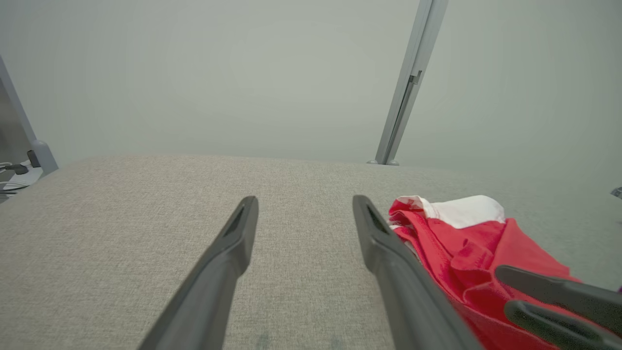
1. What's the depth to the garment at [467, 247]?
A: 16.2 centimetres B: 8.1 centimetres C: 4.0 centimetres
A
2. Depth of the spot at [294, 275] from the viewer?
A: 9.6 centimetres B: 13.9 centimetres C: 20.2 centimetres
C
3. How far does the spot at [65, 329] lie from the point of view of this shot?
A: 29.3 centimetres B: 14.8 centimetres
B
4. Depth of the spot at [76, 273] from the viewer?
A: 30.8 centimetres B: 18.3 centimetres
B
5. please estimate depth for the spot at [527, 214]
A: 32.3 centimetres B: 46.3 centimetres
A
